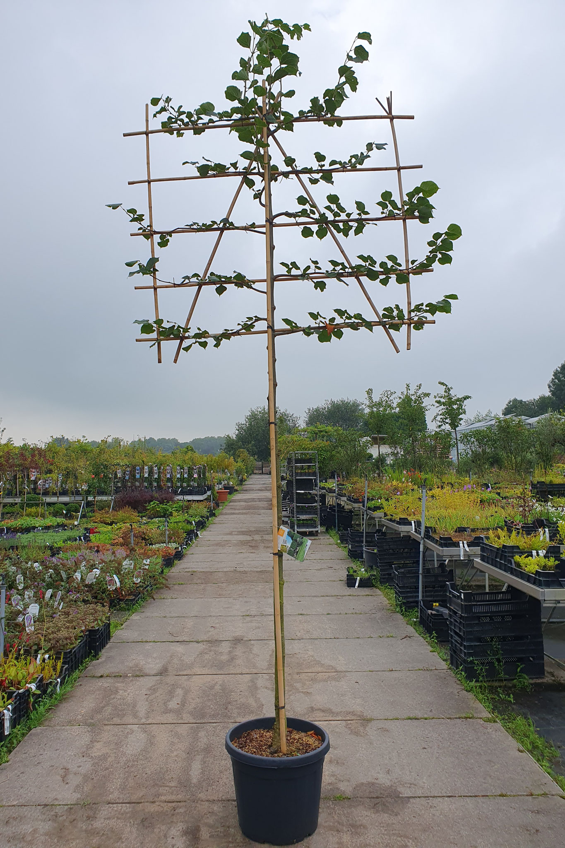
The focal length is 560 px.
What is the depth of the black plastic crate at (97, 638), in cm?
499.6
